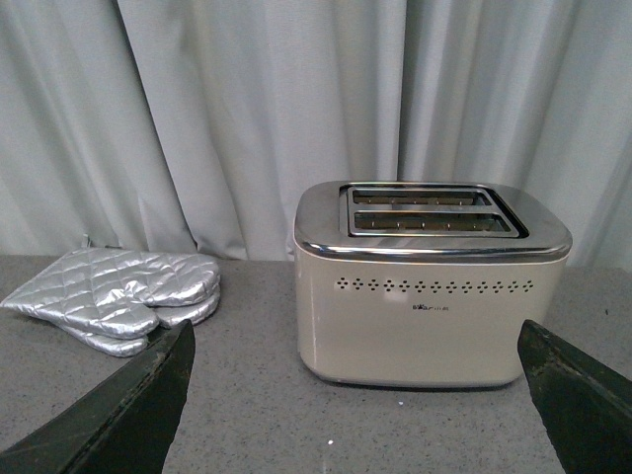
The off-center distance of the toaster from the gripper centerline is 8 cm right.
The along-axis distance from the fingertips to the toaster works out to 20 cm.
